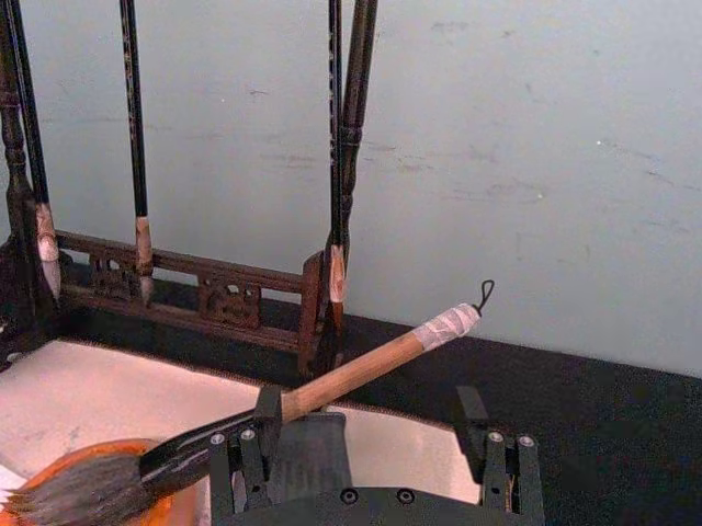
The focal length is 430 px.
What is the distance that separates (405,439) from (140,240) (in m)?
0.232

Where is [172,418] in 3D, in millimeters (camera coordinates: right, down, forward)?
(-127, 112, 311)

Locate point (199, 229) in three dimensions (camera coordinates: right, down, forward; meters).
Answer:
(-0.168, -0.038, 0.486)

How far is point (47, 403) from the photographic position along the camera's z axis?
31.3 centimetres

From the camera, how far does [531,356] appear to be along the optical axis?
1.368ft

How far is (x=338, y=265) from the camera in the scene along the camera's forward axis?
10.61 inches

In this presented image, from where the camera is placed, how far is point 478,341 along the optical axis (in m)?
0.436

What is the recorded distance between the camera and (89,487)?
0.734 ft

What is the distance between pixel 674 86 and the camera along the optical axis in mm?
343

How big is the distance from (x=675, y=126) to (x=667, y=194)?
0.057 m

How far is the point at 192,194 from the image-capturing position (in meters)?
0.473

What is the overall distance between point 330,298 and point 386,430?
11.1cm

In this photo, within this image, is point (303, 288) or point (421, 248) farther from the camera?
point (421, 248)

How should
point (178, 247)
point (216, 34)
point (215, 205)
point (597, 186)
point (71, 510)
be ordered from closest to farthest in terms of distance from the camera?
1. point (71, 510)
2. point (597, 186)
3. point (216, 34)
4. point (215, 205)
5. point (178, 247)

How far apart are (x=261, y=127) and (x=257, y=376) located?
0.790 ft

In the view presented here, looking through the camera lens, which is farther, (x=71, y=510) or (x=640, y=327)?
(x=640, y=327)

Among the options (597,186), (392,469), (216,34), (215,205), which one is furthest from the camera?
(215,205)

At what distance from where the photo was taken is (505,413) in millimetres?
346

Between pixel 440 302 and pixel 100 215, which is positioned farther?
pixel 100 215

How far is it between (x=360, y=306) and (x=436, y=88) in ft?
0.757

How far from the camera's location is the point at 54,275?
0.329 meters

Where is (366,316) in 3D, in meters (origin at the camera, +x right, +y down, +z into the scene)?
(0.020, 0.058, 0.473)

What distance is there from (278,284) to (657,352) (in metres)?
0.379
